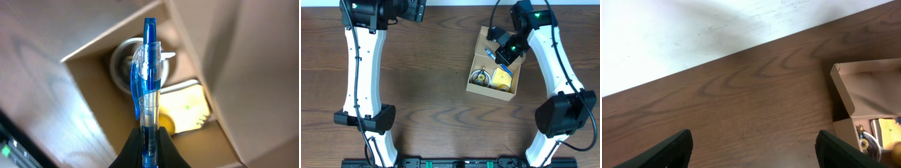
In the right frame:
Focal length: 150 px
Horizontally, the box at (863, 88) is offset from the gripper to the right.
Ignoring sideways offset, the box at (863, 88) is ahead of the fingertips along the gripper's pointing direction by 11.8 in.
